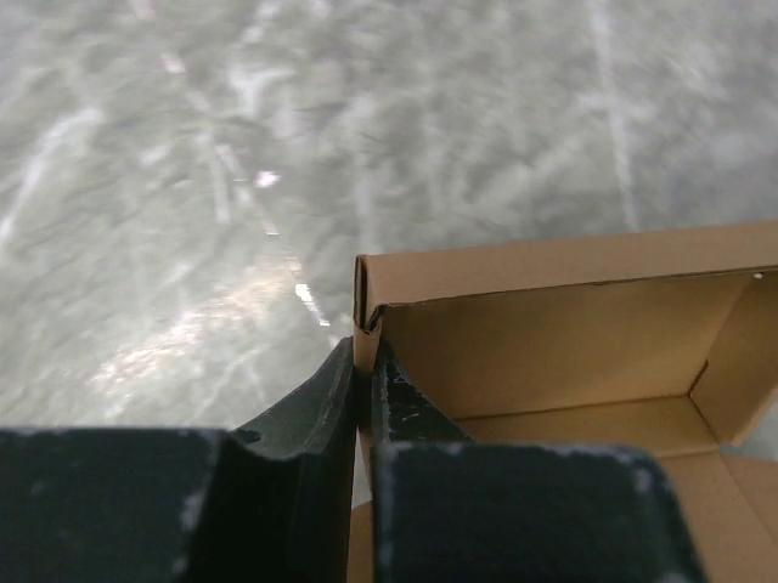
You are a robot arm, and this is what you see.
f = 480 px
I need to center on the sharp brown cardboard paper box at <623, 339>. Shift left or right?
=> right
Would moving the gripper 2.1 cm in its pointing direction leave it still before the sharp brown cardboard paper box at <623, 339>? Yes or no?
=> no
